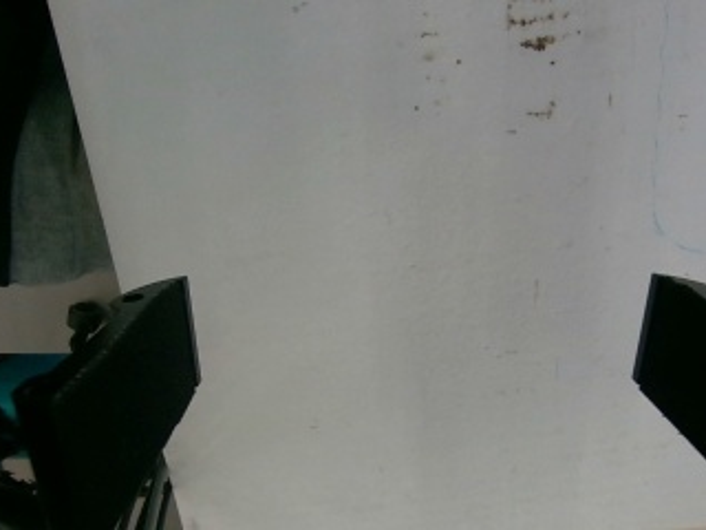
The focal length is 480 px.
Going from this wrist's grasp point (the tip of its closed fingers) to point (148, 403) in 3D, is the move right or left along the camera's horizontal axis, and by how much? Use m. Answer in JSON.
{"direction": "left", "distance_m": 0.046}

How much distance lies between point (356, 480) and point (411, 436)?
4.9 centimetres

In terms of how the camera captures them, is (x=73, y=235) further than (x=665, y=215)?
Yes

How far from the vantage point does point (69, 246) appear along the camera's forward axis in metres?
0.373

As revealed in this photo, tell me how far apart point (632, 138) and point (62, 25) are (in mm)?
294

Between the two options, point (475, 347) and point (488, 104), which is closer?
point (488, 104)

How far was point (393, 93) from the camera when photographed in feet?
0.796

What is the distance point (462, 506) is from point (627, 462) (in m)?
0.110

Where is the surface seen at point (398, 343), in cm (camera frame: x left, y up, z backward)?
(-2.7, -4.6, -28.3)

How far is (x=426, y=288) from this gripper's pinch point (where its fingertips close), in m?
0.163

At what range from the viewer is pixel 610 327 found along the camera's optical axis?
27.6cm

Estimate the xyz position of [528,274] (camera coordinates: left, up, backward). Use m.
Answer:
(-0.099, -0.006, -0.268)

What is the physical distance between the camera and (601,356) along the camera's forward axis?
28.2 cm

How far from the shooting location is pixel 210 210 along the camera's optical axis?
10.38 inches

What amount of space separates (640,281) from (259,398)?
0.235 metres

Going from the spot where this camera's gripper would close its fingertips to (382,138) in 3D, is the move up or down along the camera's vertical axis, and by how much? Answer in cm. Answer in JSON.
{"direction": "up", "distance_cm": 7.2}

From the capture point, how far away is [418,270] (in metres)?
0.269

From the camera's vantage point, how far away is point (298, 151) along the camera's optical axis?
25.3cm

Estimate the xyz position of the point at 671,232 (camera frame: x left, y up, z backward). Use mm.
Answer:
(-176, 18, -259)

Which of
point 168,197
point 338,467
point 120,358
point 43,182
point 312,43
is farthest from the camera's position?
point 43,182

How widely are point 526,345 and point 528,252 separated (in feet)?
0.187

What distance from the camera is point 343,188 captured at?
0.845 feet

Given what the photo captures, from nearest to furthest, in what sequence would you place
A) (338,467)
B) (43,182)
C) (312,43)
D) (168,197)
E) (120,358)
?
(120,358) < (312,43) < (168,197) < (338,467) < (43,182)

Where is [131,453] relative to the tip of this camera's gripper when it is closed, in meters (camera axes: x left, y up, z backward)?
(0.046, -0.023, 0.036)

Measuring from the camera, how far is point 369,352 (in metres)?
0.285

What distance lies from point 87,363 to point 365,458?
10.55 inches

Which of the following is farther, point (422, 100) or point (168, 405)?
point (422, 100)
